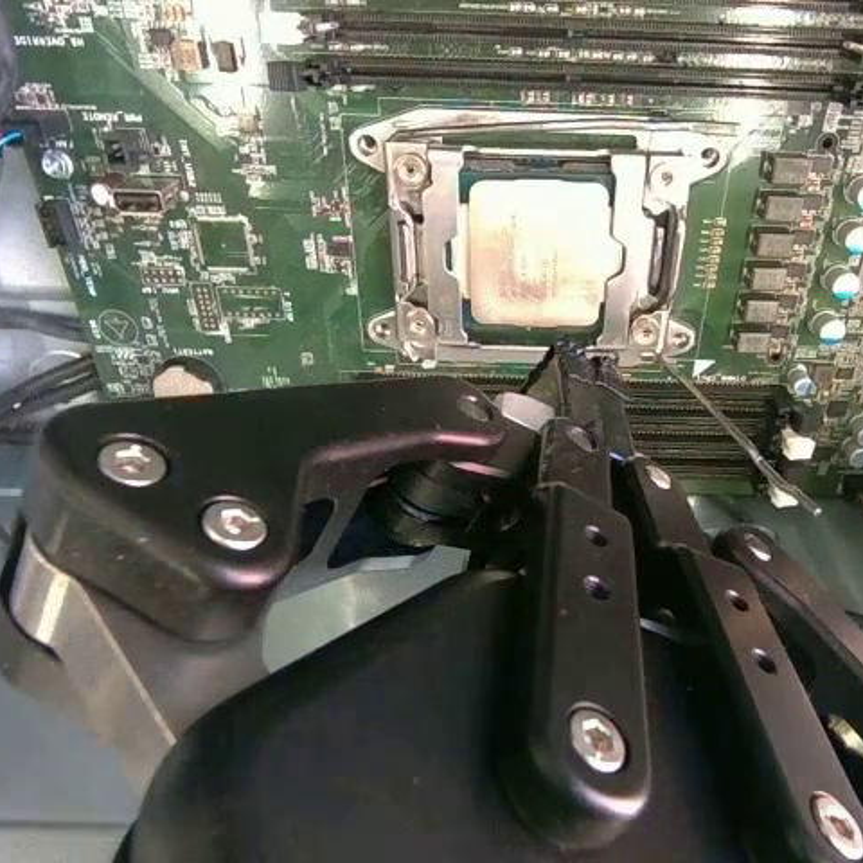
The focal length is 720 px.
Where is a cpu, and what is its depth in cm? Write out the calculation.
Location: (533, 268)
Opposite edges: (465, 251), (621, 255)
Span in pixels = sqrt((621 - 465)**2 + (255 - 251)**2) = 156 px
True span ~ 4.5 cm
Distance = focal length * true span / span in pixels = 720 * 4.5 / 156 = 20.8 cm
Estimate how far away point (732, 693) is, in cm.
7.7
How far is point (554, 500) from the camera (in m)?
0.097
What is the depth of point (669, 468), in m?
0.255
